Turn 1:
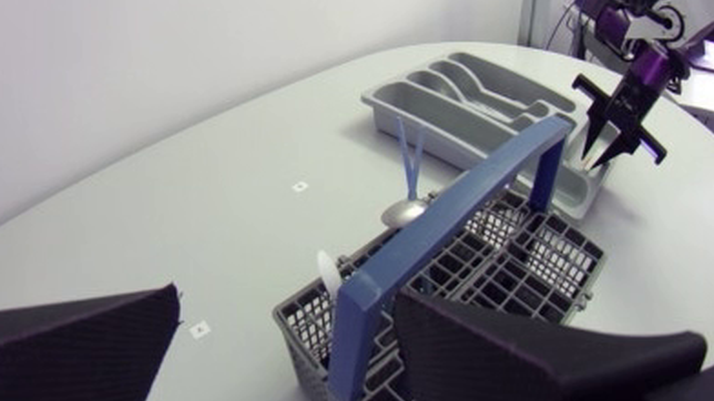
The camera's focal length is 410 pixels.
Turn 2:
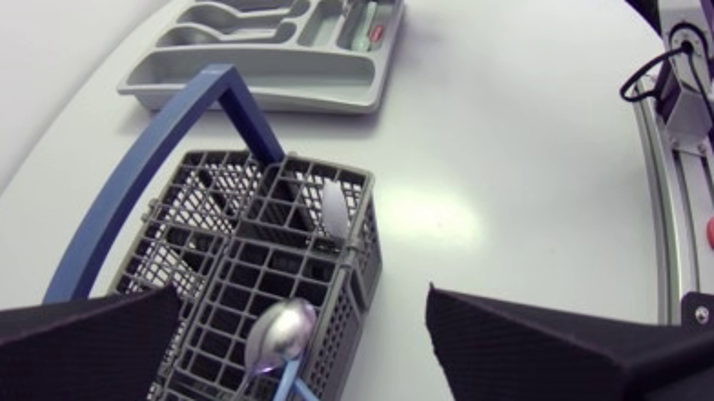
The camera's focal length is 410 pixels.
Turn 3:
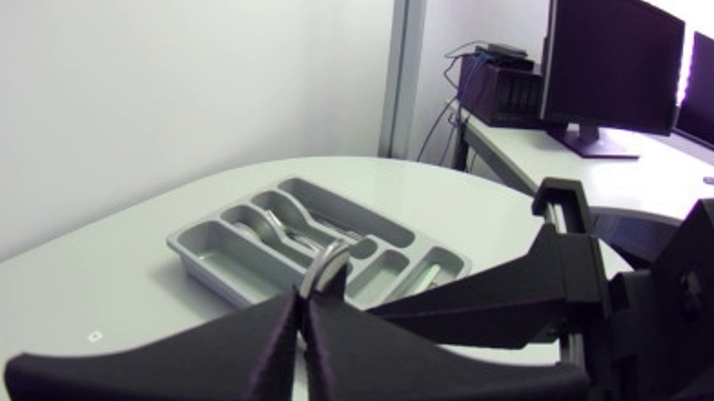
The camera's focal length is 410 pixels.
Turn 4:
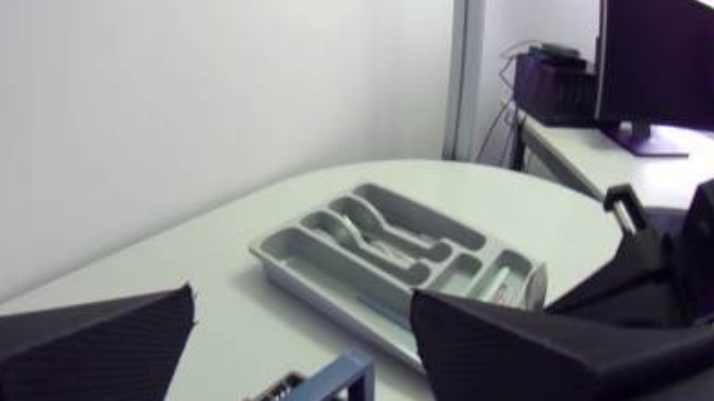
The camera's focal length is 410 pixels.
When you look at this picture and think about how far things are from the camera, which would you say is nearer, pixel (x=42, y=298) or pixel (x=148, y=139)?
pixel (x=42, y=298)
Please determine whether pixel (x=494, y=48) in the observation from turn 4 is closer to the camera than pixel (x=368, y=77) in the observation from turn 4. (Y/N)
N
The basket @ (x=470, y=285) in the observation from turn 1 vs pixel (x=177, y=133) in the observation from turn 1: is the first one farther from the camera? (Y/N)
N
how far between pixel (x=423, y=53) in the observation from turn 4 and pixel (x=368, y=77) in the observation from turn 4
10.1 in
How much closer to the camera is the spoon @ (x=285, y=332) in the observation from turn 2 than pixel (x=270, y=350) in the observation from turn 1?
7.0 in
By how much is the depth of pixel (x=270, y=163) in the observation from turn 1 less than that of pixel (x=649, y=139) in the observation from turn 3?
37.3 in
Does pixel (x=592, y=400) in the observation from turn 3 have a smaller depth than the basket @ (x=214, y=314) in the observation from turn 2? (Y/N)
Y
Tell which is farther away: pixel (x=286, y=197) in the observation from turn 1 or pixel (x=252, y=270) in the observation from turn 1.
pixel (x=286, y=197) in the observation from turn 1
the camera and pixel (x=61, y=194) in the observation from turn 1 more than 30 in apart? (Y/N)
N
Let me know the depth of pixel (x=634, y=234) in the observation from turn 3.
59.2 in
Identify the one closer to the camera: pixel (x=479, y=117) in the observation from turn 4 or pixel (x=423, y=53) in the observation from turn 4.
pixel (x=423, y=53) in the observation from turn 4
